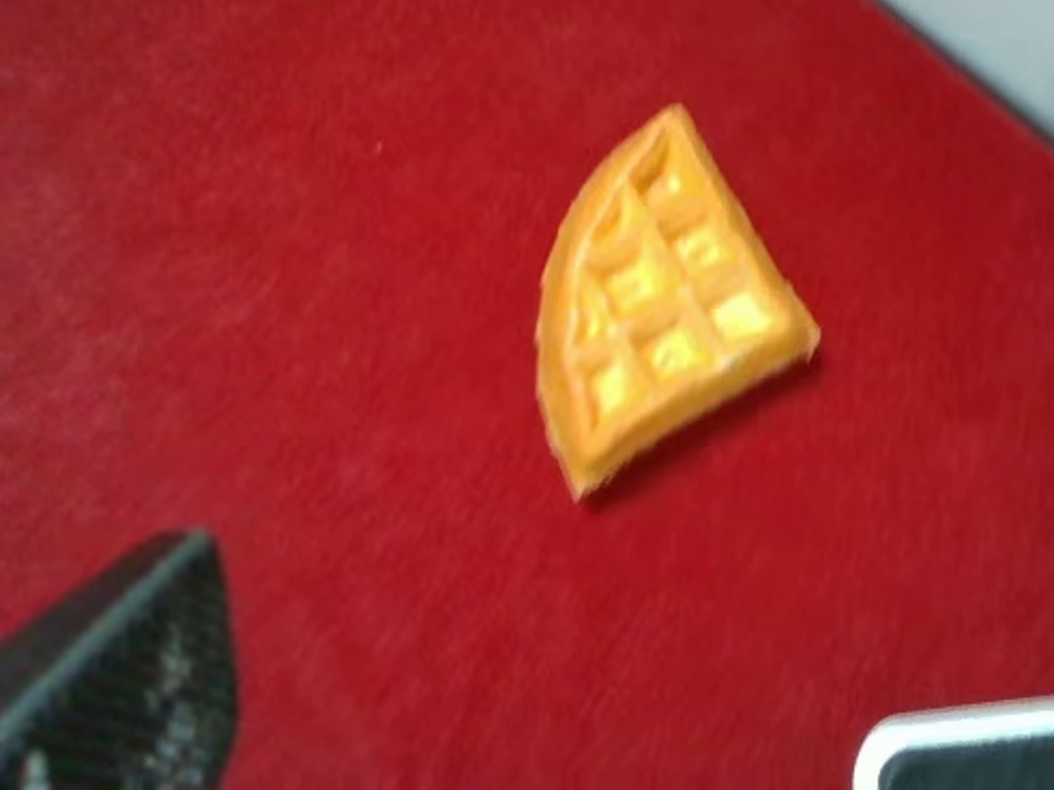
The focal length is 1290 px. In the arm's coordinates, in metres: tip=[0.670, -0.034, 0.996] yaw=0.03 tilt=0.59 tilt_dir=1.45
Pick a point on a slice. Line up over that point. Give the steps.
Slice: at (670, 312)
Where the gripper would land: (605, 561)
Gap right in the picture ≈ 0.017 m
Gap up in the picture ≈ 0.070 m
Picture right, in the arm's axes = (cos(yaw), sin(yaw)) = (cos(0.03), sin(0.03)) = (1.000, 0.030)
Picture up, in the arm's axes = (-sin(yaw), cos(yaw)) = (-0.030, 1.000)
Move = gap right · picture right + gap up · picture up = 0.017 · (1.000, 0.030) + 0.070 · (-0.030, 1.000) = (0.015, 0.071) m
Goal = tip + move = (0.670, -0.034) + (0.015, 0.071) = (0.685, 0.037) m
Length of the move = √(0.015² + 0.071²) = 0.073 m
Lined up before the move (within 0.02 m)? 0.073 ≥ 0.02, so no
